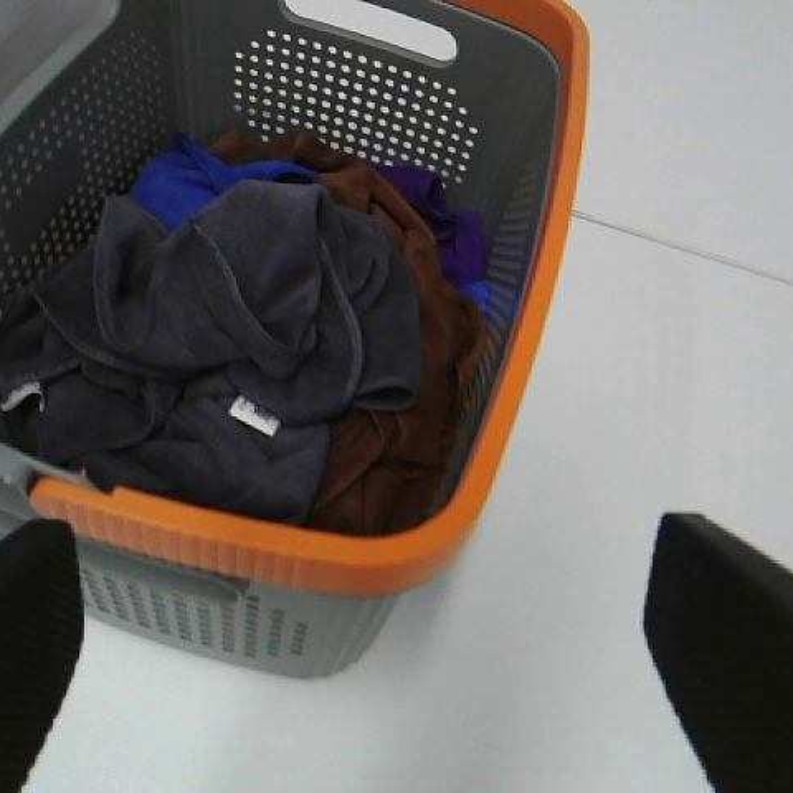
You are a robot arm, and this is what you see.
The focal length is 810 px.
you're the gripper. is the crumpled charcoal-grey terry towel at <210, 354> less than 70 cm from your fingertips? Yes.
